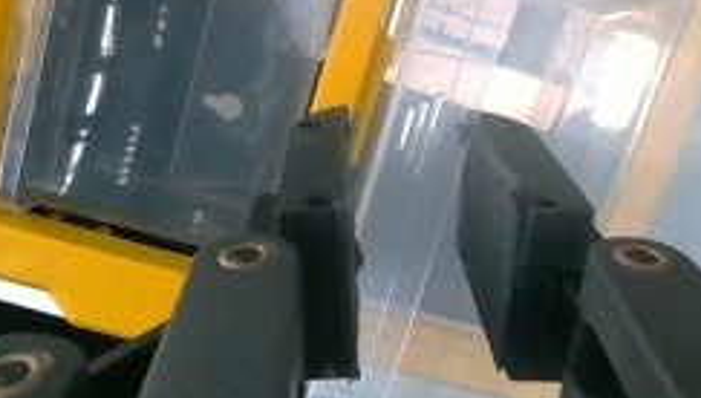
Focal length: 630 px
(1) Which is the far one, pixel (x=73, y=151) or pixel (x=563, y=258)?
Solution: pixel (x=73, y=151)
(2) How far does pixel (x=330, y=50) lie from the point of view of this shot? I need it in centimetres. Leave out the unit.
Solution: 17.3
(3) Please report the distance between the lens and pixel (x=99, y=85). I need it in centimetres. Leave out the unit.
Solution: 17.8
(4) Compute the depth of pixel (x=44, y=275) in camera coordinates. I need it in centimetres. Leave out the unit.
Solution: 17.2
